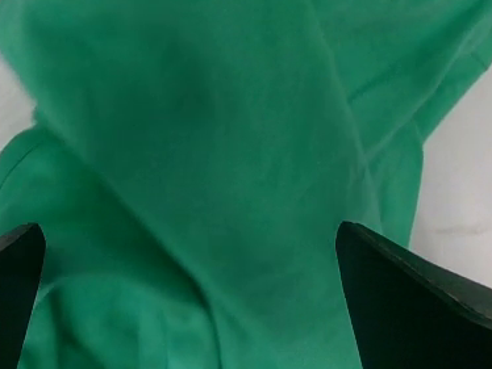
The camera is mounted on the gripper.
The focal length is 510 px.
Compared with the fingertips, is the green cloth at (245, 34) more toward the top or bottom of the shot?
top
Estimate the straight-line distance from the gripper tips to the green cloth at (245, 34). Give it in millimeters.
60
